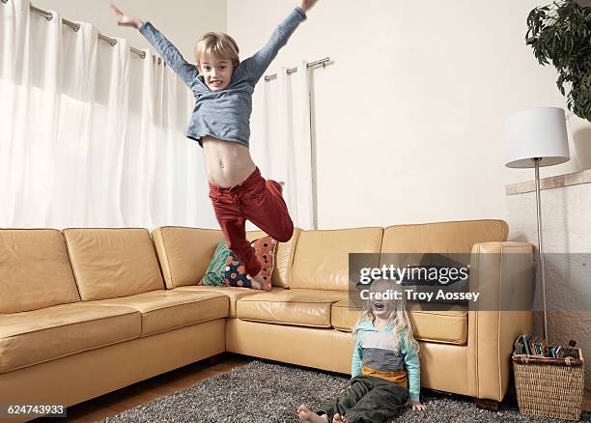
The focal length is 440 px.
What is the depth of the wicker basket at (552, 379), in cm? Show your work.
Opposite edges: (569, 347), (569, 420)
Physical size ≈ 30.3 cm
Size in the image = 420 - 347 = 73 px
Distance = focal length * physical size / size in the image = 440 * 30.3 / 73 = 182.6 cm
